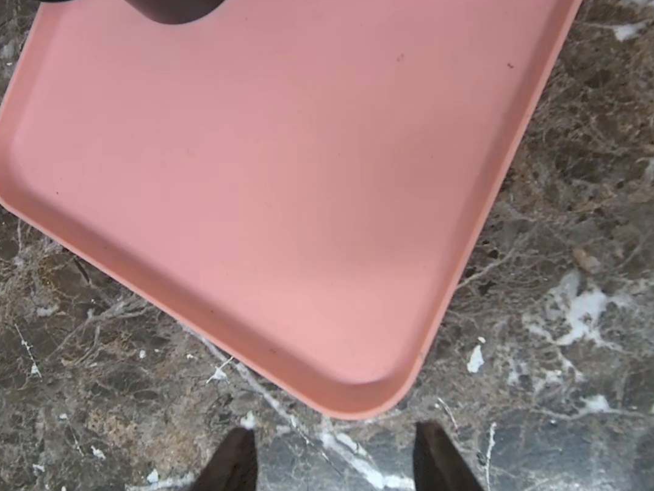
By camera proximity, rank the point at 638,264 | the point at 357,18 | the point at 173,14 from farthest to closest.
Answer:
1. the point at 173,14
2. the point at 357,18
3. the point at 638,264

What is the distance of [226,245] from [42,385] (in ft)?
0.453

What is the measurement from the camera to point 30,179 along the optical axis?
245mm

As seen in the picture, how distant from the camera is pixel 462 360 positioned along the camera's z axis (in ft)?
0.599

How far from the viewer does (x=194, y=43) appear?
218 mm

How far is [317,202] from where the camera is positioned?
0.651 feet

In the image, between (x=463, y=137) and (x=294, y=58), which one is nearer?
(x=463, y=137)

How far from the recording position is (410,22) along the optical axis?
0.186 meters

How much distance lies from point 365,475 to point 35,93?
0.270 metres

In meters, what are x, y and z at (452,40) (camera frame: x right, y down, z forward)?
(0.058, -0.089, 0.181)

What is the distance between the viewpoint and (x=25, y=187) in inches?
9.63

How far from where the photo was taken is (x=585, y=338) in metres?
0.169

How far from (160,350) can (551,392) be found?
0.188 meters

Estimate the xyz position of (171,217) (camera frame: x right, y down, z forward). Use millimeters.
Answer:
(-83, -15, 221)

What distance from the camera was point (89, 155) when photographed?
0.235 metres

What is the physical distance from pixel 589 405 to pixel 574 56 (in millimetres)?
137

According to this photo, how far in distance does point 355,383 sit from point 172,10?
0.660 feet

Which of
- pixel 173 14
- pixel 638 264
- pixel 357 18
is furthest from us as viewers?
pixel 173 14

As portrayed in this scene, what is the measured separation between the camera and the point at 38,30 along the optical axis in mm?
233

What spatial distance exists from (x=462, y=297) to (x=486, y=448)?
0.060 meters

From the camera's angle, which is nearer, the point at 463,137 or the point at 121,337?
the point at 463,137

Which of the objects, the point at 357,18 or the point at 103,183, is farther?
the point at 103,183

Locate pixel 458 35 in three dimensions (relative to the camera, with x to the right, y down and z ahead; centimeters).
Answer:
(6.1, -9.0, 18.0)
